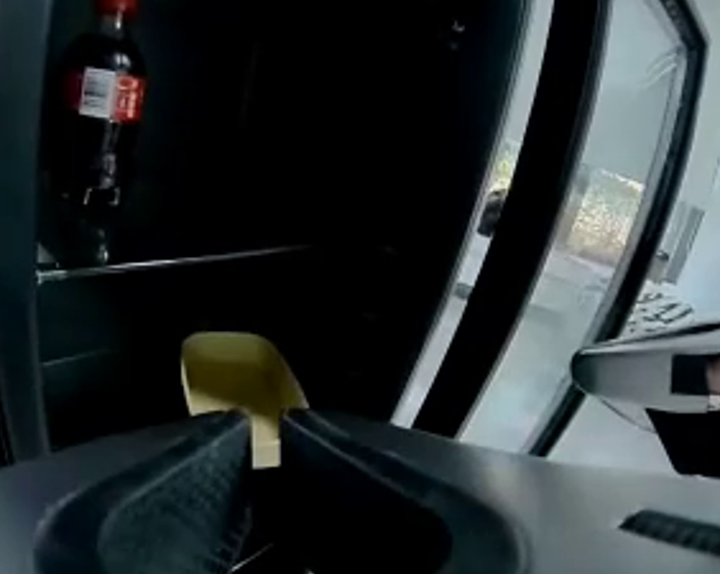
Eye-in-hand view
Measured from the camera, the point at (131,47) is 18.7 cm away.
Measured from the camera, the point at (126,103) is 19.4 cm away.
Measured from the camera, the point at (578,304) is 46.2 cm away.
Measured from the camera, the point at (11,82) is 5.6 cm away.
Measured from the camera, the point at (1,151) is 7.1 cm away.
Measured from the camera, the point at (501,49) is 24.7 cm away.
